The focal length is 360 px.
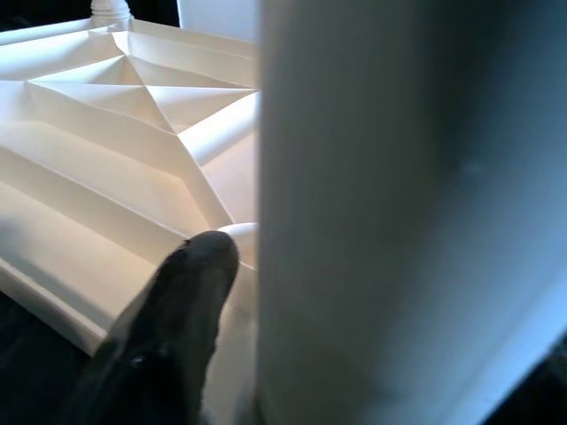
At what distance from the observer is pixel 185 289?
6.9cm

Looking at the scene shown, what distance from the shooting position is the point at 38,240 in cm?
15.3

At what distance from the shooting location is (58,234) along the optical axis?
156 mm

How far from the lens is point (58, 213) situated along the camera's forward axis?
0.17 metres

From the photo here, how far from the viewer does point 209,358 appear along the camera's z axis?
7.2cm

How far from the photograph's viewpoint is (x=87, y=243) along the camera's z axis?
153mm
